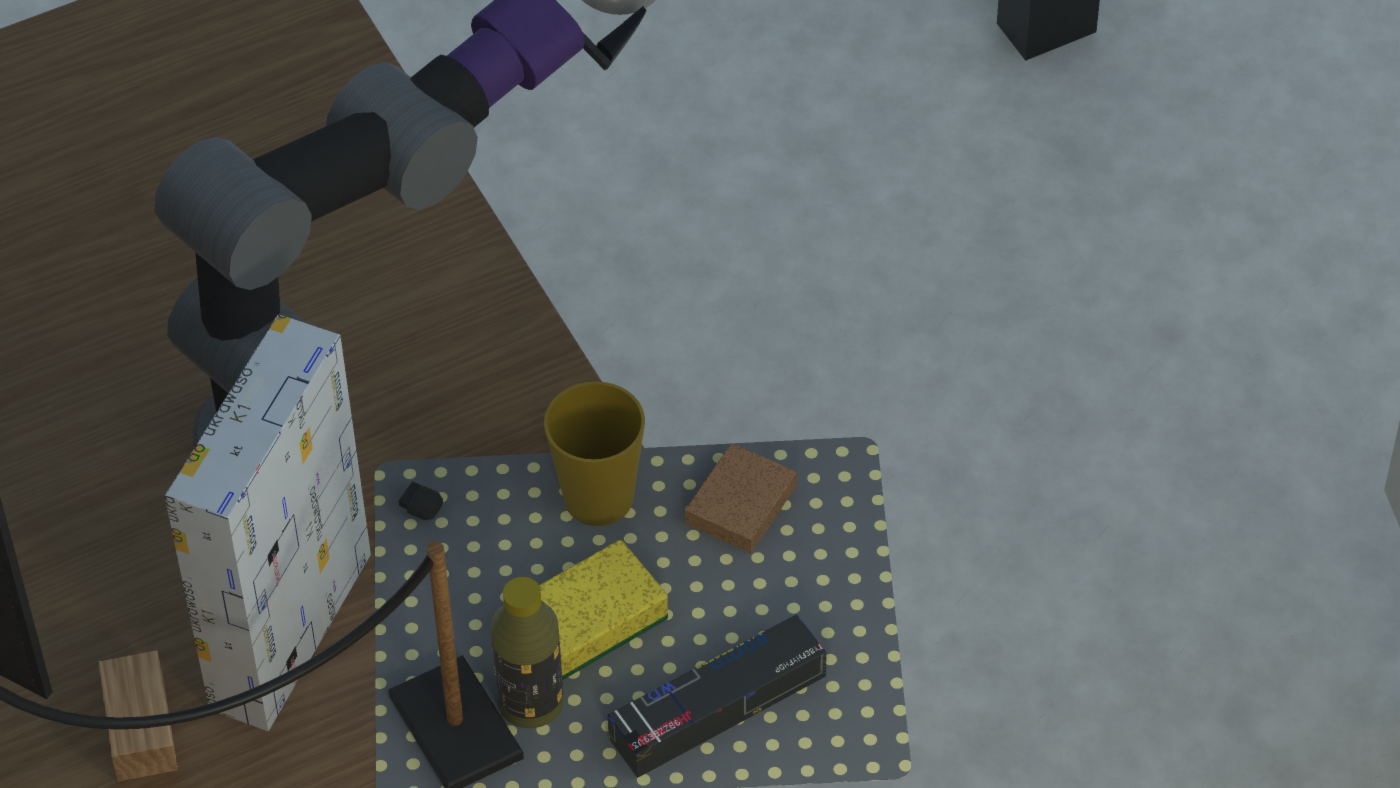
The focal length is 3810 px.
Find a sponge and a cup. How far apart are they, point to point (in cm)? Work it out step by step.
Sponge: at (603, 605), depth ≈ 316.2 cm
Cup: at (596, 449), depth ≈ 326.6 cm
Gap across the image ≈ 12.8 cm
Depth gap = 326.6 - 316.2 = 10.4 cm
Straight-line distance = √(gap across the image² + depth gap²) = √(12.8² + 10.4²) = 16.5 cm
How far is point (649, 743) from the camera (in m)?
3.08
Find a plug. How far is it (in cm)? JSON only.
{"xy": [421, 501], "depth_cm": 325.0}
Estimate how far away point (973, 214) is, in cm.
461.7
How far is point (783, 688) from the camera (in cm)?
313.2
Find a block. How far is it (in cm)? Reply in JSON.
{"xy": [137, 697], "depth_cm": 310.8}
